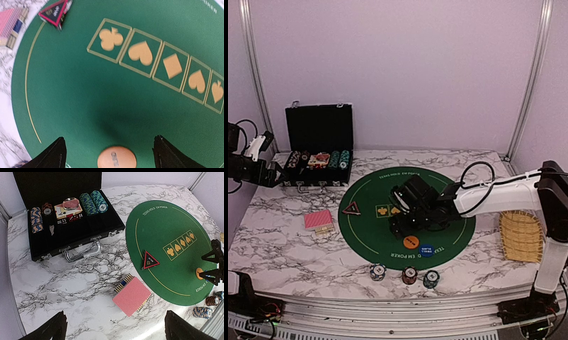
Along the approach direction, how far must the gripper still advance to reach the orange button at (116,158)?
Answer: ~1.3 cm
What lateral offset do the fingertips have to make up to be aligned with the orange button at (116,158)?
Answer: 0.8 cm right
